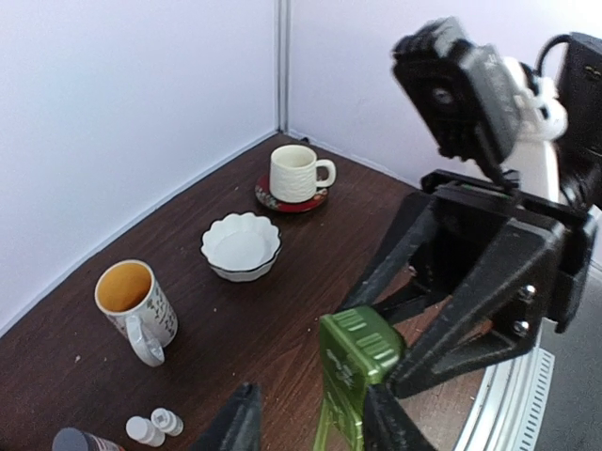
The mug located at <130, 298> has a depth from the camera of 405 mm.
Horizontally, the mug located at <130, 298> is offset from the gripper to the left.
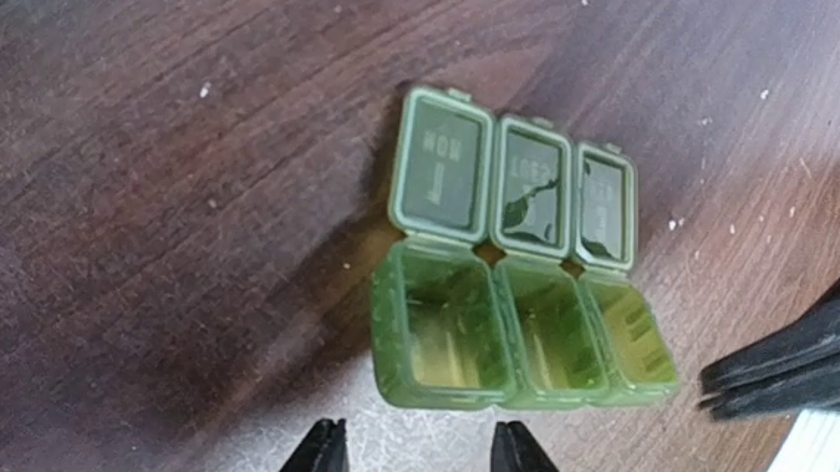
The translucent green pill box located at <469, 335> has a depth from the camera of 120 mm.
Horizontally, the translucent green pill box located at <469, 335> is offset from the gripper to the right.
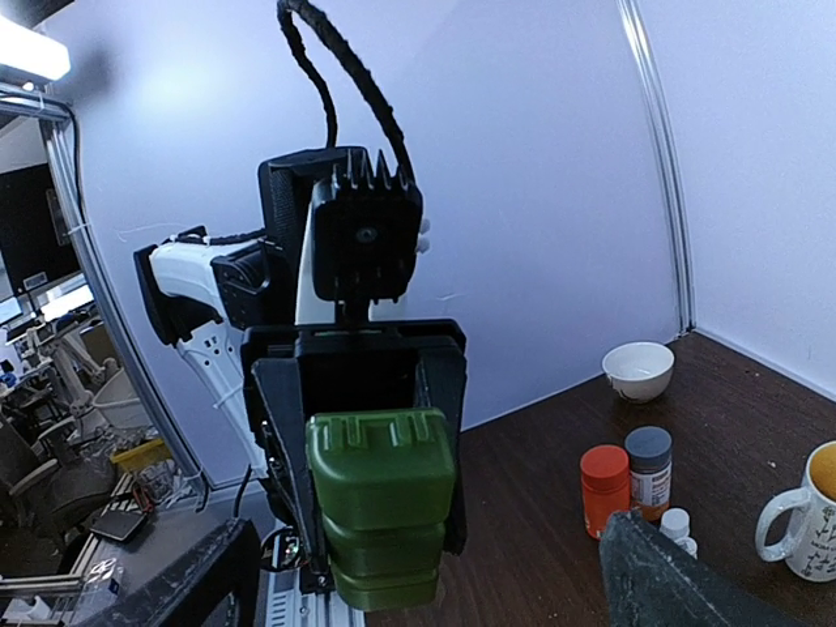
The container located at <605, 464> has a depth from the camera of 407 mm.
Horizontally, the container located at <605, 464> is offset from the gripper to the right.
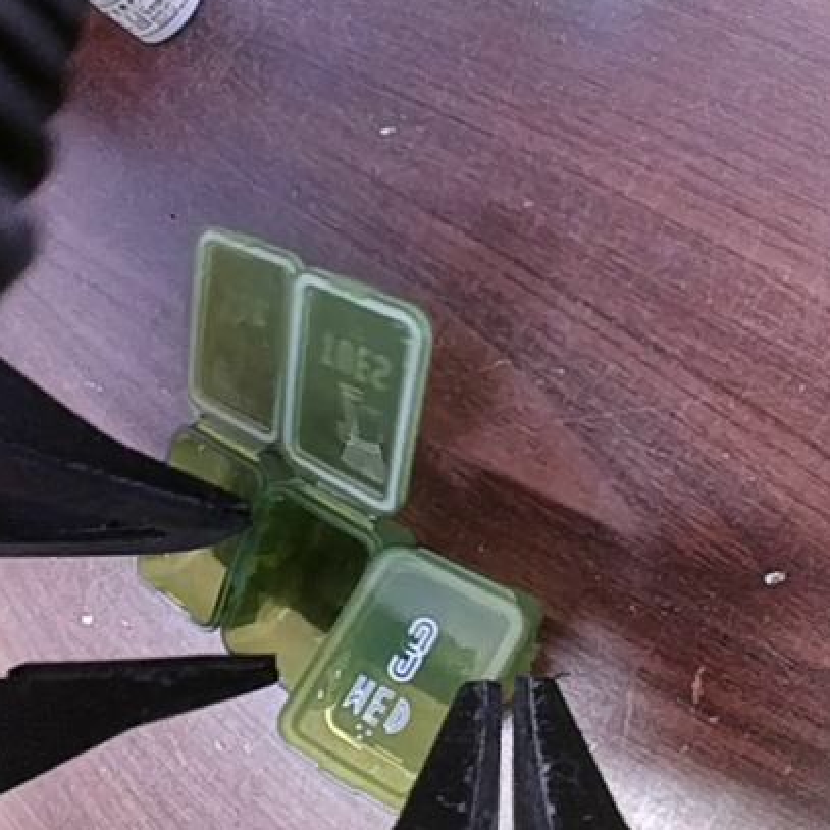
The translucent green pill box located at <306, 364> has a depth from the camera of 131 mm.
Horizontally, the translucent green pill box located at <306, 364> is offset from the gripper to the left.
